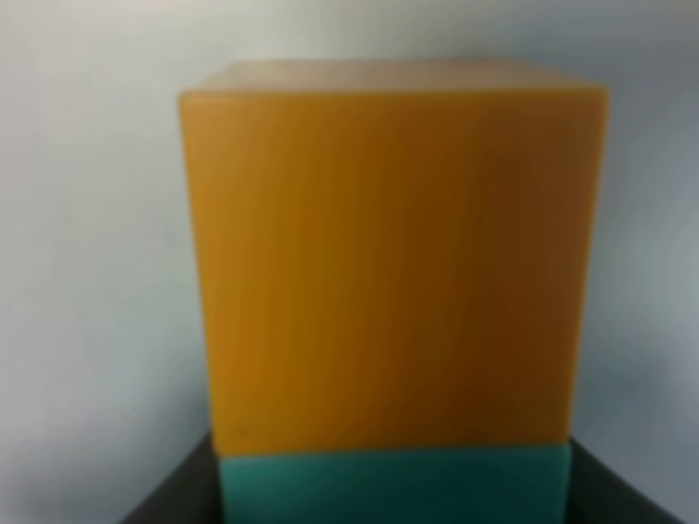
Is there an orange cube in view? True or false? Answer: True
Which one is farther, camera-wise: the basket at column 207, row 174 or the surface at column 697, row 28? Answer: Not in the image
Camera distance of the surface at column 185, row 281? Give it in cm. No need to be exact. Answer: Roughly 11 cm
